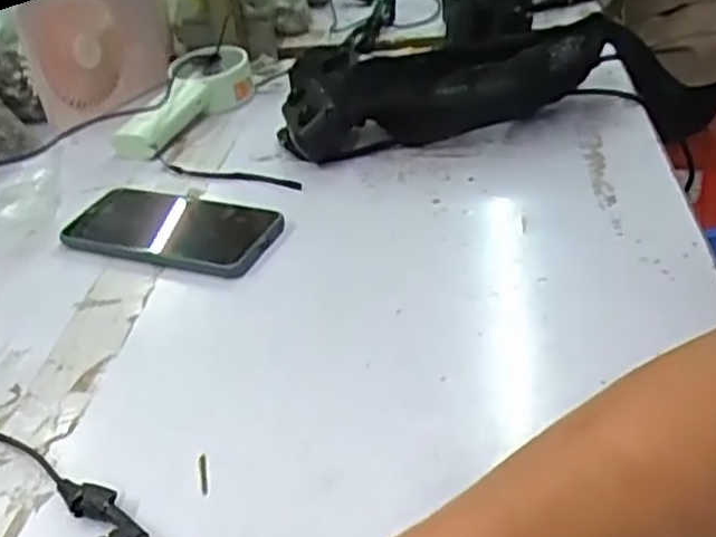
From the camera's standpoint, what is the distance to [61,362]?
465mm

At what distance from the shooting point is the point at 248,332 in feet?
1.53

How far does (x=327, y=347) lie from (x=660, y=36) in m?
0.97

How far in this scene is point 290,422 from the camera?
409 millimetres

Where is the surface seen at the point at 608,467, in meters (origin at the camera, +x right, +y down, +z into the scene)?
(0.077, 0.061, 0.234)

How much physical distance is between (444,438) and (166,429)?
0.15m

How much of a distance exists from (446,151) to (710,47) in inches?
31.59

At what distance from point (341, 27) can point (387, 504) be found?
62.8cm

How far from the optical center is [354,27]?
0.83m

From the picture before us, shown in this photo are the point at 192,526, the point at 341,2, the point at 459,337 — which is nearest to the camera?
the point at 192,526

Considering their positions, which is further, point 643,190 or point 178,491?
point 643,190

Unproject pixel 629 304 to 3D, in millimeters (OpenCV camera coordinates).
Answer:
(164, 22, 462)

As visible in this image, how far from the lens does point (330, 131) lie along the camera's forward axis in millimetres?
612

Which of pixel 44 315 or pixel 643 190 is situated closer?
pixel 44 315

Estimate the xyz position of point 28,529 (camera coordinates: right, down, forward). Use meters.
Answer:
(-0.158, 0.126, 0.367)

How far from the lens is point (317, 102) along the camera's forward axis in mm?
615

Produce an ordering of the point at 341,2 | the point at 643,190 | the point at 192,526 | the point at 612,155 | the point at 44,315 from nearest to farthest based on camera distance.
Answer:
the point at 192,526
the point at 44,315
the point at 643,190
the point at 612,155
the point at 341,2

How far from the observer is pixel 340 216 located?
1.831ft

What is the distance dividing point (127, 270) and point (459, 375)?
0.818ft

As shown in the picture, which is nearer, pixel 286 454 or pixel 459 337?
pixel 286 454

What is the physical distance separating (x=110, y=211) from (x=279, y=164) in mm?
142

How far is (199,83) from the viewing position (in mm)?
709

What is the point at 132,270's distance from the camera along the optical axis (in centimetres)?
53.3
